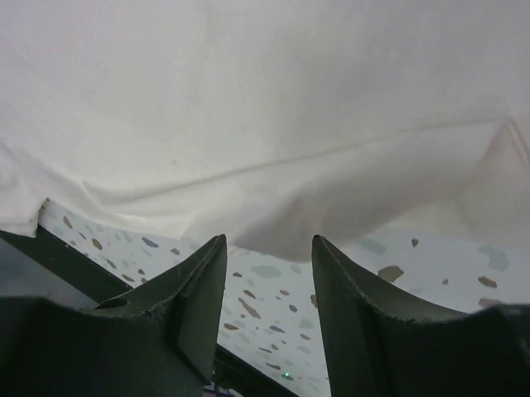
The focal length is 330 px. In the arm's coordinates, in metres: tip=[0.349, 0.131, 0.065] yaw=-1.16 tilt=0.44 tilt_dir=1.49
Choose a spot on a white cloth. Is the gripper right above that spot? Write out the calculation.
White cloth: pixel (273, 123)
Where the gripper would land: (305, 180)
Gap right in the image: about -0.020 m
Gap up in the image: about 0.032 m
Image right, in the arm's axes = (cos(yaw), sin(yaw)) = (cos(-1.16), sin(-1.16)) = (0.399, -0.917)
Image up, in the arm's axes = (-sin(yaw), cos(yaw)) = (0.917, 0.399)
Move = gap right * image right + gap up * image up = -0.020 * (0.399, -0.917) + 0.032 * (0.917, 0.399) = (0.021, 0.031) m
New position = tip + move = (0.349, 0.131) + (0.021, 0.031) = (0.370, 0.162) m
Length of the move = sqrt(0.021^2 + 0.031^2) = 0.037 m
Lined up (within 0.02 m)? 0.037 >= 0.02, so no
